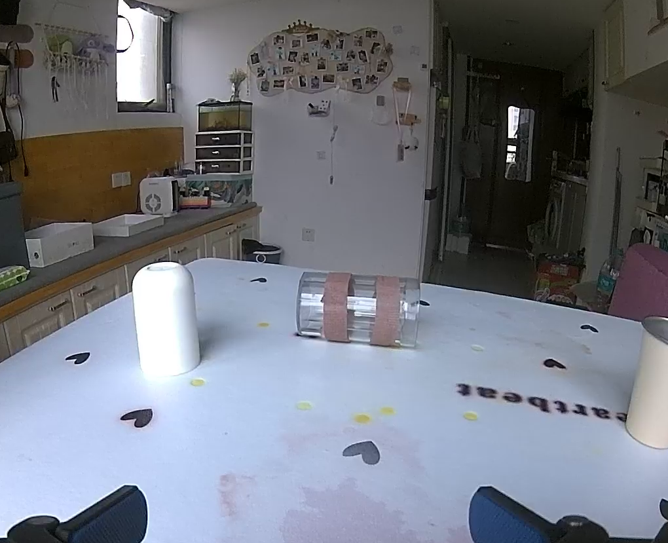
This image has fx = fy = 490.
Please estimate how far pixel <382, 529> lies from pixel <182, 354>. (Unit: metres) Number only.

0.27

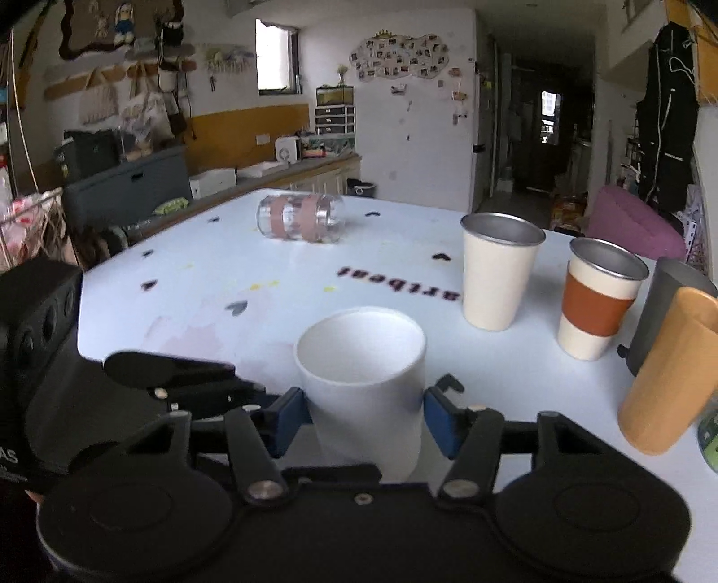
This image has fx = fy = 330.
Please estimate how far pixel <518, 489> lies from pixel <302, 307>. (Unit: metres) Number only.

0.33

